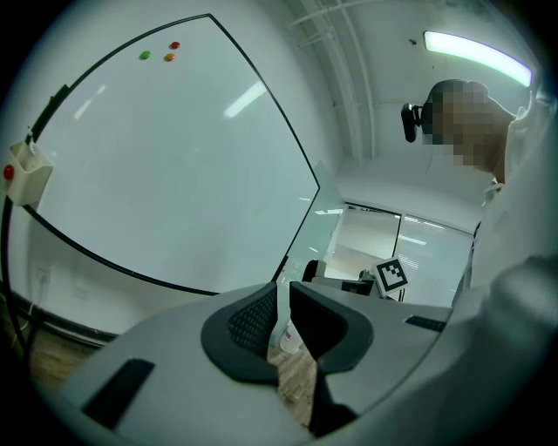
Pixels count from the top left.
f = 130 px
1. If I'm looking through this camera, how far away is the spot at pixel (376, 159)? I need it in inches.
Roughly 84.4 in
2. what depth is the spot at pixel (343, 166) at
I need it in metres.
Roughly 2.436 m
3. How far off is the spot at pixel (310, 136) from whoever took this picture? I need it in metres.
Roughly 1.464 m
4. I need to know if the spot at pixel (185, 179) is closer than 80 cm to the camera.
Yep
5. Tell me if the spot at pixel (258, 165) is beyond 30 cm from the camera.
Yep
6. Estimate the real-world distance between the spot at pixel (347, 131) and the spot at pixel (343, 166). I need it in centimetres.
Roughly 68.9 cm
